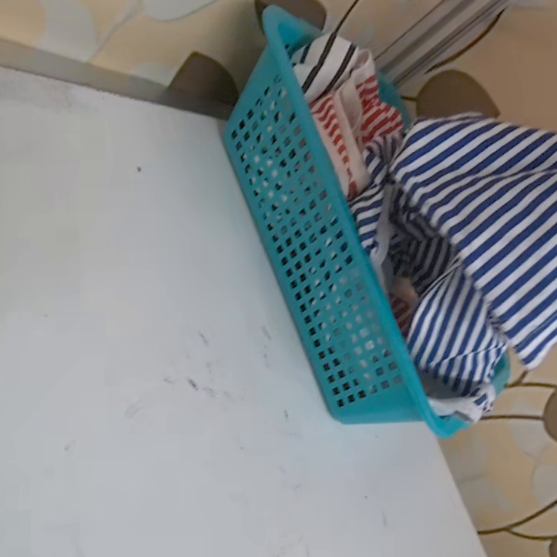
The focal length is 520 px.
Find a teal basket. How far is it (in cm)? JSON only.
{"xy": [290, 229], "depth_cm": 43.8}
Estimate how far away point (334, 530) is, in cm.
41.5
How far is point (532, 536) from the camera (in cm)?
65.5
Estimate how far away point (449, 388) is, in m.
0.412
